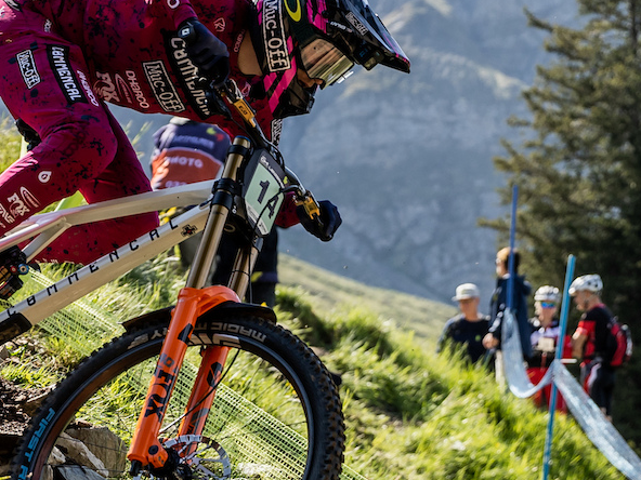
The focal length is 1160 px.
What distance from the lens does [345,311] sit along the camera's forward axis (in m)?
11.4

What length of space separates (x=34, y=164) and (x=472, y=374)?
6898 mm

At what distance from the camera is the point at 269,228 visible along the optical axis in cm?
414

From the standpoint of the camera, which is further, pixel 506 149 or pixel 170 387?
pixel 506 149

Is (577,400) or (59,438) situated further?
(577,400)

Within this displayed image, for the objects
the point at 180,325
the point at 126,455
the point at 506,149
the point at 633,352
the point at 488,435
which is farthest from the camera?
the point at 506,149

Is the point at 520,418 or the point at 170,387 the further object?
the point at 520,418

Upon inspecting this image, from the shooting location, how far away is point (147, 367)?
13.7 ft

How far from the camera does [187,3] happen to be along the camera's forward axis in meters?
4.33

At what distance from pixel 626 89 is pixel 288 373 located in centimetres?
2606

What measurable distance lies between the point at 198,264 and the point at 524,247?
2626cm

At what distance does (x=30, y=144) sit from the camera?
4.85 m

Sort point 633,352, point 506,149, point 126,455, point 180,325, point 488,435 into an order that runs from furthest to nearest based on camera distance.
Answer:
point 506,149
point 633,352
point 488,435
point 126,455
point 180,325

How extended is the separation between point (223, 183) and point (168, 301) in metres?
4.21

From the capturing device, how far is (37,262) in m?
4.65

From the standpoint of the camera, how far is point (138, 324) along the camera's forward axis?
13.4 ft

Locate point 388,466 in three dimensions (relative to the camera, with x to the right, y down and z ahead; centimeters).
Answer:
(46, 147, 777)

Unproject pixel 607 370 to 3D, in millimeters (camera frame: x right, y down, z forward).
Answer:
(3174, 1435, 12751)

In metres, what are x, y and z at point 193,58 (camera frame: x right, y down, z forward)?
(-0.44, -0.63, 4.05)

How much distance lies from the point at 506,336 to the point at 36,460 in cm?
864

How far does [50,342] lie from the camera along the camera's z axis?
6.19m

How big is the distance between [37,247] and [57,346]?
1.91 meters

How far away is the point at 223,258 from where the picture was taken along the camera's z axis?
4.19 metres
